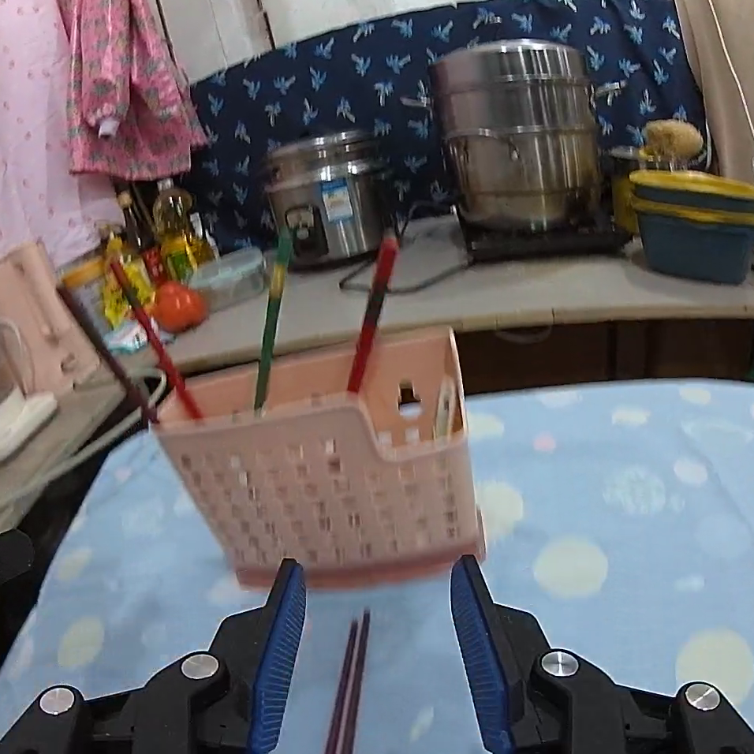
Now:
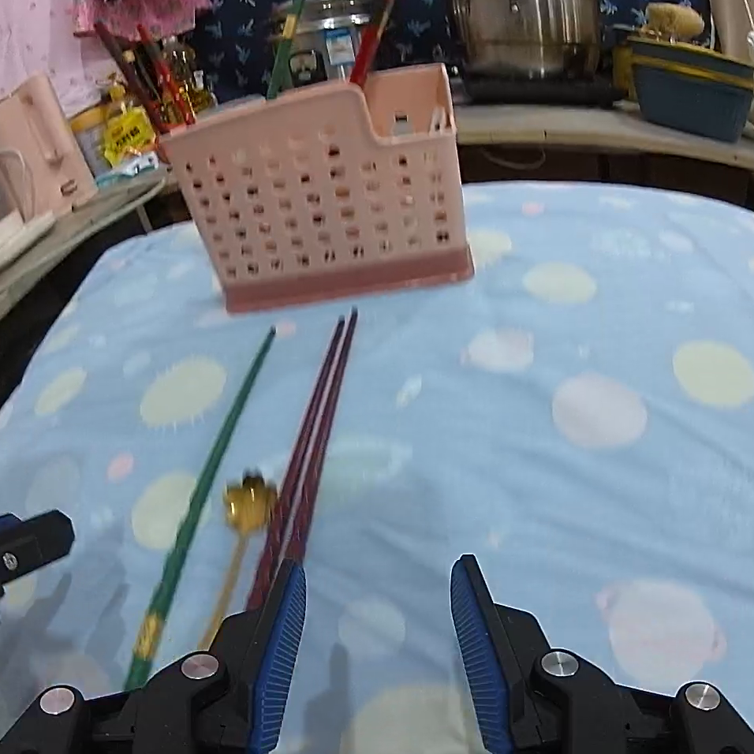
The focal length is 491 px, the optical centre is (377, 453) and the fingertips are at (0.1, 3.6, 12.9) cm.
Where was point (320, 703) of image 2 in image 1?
out of view
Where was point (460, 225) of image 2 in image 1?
[471, 516]
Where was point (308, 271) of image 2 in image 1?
[318, 565]
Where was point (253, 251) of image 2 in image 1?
[259, 542]
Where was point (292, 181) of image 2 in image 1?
[294, 486]
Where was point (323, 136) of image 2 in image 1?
[324, 448]
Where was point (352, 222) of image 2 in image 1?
[360, 525]
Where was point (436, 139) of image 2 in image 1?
[444, 449]
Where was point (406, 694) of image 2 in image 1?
out of view
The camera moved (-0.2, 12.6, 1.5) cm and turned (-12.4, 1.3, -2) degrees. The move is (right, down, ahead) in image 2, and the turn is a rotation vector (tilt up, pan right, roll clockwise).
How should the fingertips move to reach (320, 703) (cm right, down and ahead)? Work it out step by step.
Match in image 1: out of view, so can't triangulate
Depth ≈ 15.5 cm
Right of the camera ≈ -2.0 cm
Down from the camera ≈ 8.8 cm
From the fingertips = (right, down, depth) - fingertips = (-2.0, 8.8, 15.5) - (0.1, 3.6, 12.9) = (-2.1, 5.2, 2.6) cm
If I closed now, would that point be between the fingertips? no
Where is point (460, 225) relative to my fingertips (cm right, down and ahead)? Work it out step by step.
Match in image 1: (471, 516)
Lens distortion: too large to triangulate
Depth ≈ 29.3 cm
Right of the camera ≈ 5.4 cm
Down from the camera ≈ -14.9 cm
From the fingertips = (right, down, depth) - fingertips = (5.4, -14.9, 29.3) - (0.1, 3.6, 12.9) = (5.3, -18.5, 16.4) cm
If I closed now, would that point be between the fingertips? no
